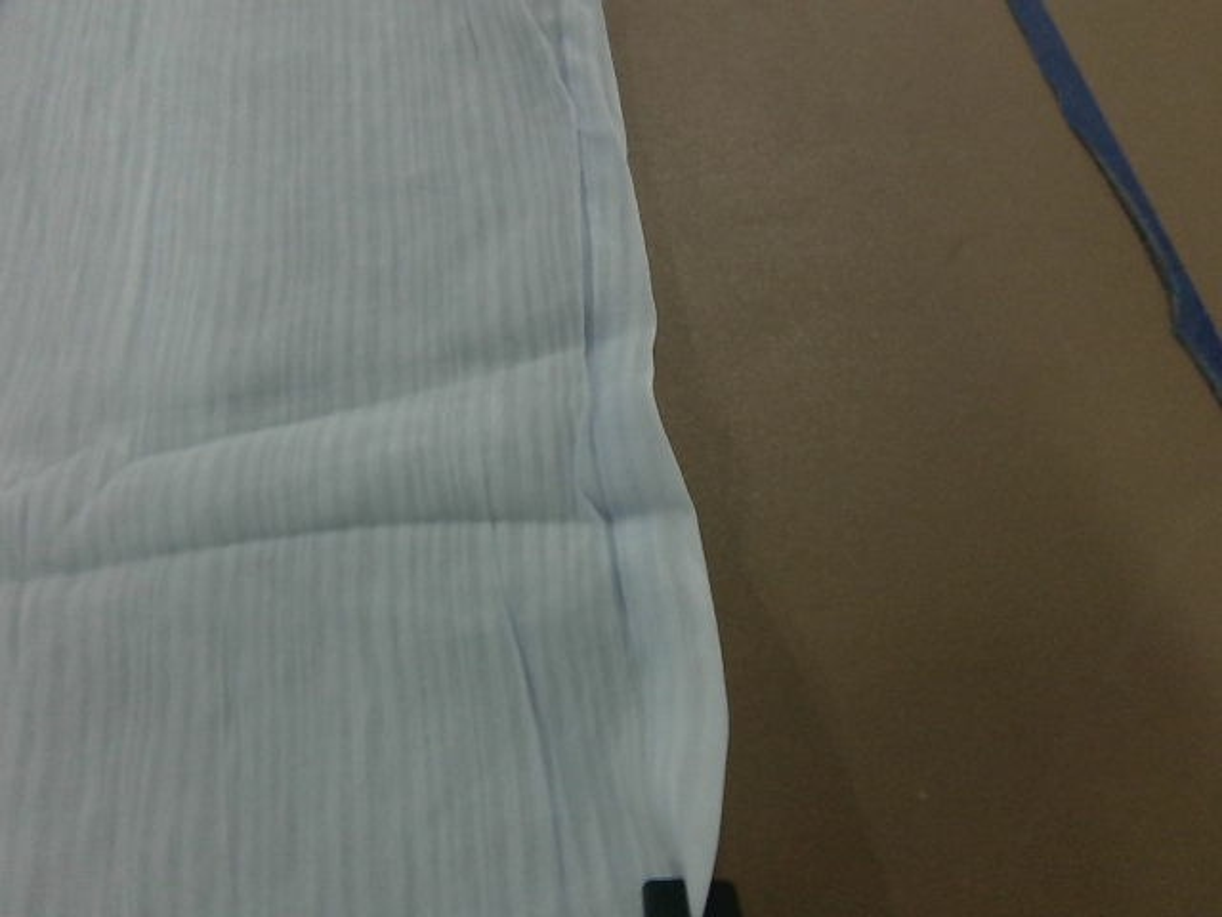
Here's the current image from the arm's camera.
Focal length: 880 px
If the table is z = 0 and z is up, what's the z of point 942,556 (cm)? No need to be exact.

0 cm

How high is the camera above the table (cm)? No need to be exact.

18 cm

